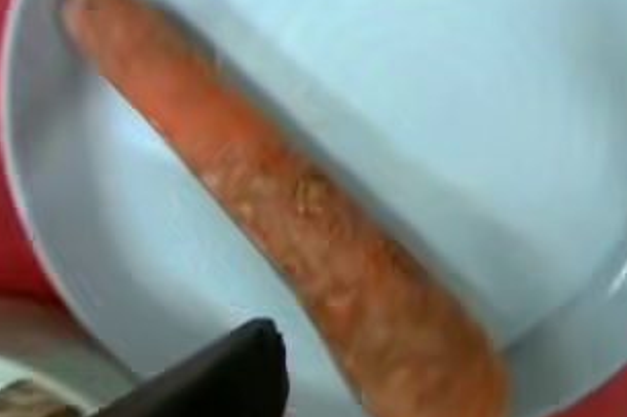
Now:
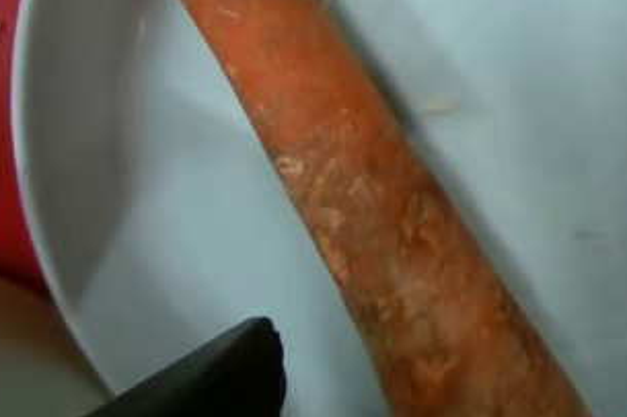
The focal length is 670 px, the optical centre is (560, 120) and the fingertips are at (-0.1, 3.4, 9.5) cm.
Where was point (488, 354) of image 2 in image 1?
[377, 284]
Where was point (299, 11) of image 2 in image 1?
[191, 73]
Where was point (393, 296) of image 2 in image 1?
[300, 255]
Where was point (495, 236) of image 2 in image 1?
[385, 203]
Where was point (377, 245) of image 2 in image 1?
[279, 221]
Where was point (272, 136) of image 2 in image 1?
[193, 162]
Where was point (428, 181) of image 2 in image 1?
[313, 172]
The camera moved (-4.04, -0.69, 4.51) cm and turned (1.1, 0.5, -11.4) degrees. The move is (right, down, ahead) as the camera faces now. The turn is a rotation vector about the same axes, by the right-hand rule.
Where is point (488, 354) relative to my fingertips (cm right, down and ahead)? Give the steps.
In image 1: (377, 284)
Lens distortion: small
Without the rotation = (377, 284) rotated by (-1.1, -0.5, 11.4) degrees = (340, 258)
Parallax in x = 340 − 488 = -148 px
Pixels from centre = 340 − 560 = -220 px
Depth = (focal length × move right − pixels from centre × move ahead) / parallax = (670 × (-4.04) − (-220) × 4.51) / (-148) = (-2706.8 − (-992.2)) / (-148) = -1714.6 / (-148) = 11.6 cm
Right of the camera = (x − centre x) × depth / focal length = (488 − 560) × 11.6 / 670 = -1.2 cm
Down from the camera = (y − centre y) × depth / focal length = (354 − 120) × 11.6 / 670 = 4.1 cm
From the fingertips = (right, down, depth) − fingertips = (-1.2, 4.1, 11.6) − (-0.1, 3.4, 9.5) = (-1.1, 0.7, 2.1) cm
Between the fingers? no
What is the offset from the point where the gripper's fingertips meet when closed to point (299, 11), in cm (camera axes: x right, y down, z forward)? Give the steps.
In image 1: (191, 73)
Lens distortion: small
Without the rotation = (191, 73) rotated by (-1.1, -0.5, 11.4) degrees = (200, 13)
Parallax in x = 200 − 299 = -99 px
Pixels from centre = 200 − 560 = -360 px
Depth = (focal length × move right − pixels from centre × move ahead) / parallax = (670 × (-4.04) − (-360) × 4.51) / (-99) = (-2706.8 − (-1623.6)) / (-99) = -1083.2 / (-99) = 10.9 cm
Right of the camera = (x − centre x) × depth / focal length = (299 − 560) × 10.9 / 670 = -4.2 cm
Down from the camera = (y − centre y) × depth / focal length = (11 − 120) × 10.9 / 670 = -1.8 cm
From the fingertips = (right, down, depth) − fingertips = (-4.2, -1.8, 10.9) − (-0.1, 3.4, 9.5) = (-4.1, -5.2, 1.4) cm
Between the fingers? no
